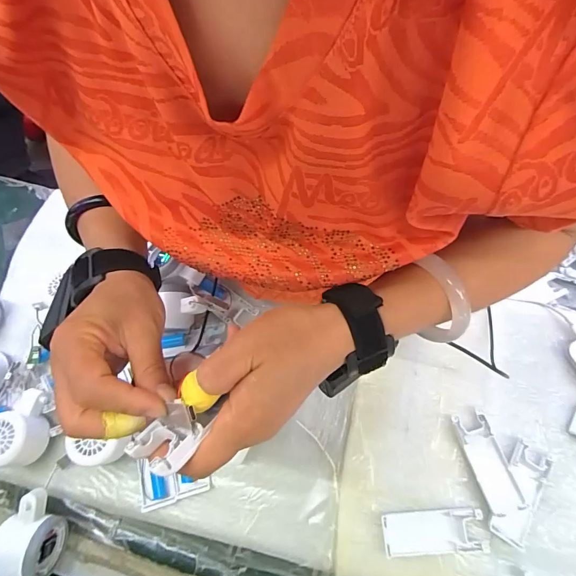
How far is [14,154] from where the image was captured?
3.130ft

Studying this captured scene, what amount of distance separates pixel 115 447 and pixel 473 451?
40.1 cm

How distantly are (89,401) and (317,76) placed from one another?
0.664 ft

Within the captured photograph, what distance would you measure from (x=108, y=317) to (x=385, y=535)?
1.208 feet

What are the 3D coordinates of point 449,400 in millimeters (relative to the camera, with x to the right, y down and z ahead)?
(194, 133, 462)

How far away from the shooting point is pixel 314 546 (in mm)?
429

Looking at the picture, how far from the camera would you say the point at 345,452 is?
0.456 meters

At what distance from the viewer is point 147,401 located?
225 millimetres

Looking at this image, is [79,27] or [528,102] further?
[79,27]

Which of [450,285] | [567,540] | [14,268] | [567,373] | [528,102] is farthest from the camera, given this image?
[14,268]

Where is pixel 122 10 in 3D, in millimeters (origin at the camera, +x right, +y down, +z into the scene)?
(-73, -122, 164)

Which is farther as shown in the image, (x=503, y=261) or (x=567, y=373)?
(x=567, y=373)

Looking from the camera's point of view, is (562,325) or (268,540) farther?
(562,325)

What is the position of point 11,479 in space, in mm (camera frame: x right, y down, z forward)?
(-318, 220, 452)

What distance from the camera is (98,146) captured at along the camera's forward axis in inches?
9.78

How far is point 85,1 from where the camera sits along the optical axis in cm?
17.8

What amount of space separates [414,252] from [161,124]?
167 millimetres

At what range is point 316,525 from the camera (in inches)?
17.16

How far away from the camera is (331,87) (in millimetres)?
156

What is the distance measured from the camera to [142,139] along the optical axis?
22.7 centimetres

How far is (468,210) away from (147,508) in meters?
0.458

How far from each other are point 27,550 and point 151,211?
382 mm

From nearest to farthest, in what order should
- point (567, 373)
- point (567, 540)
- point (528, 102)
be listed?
point (528, 102)
point (567, 540)
point (567, 373)
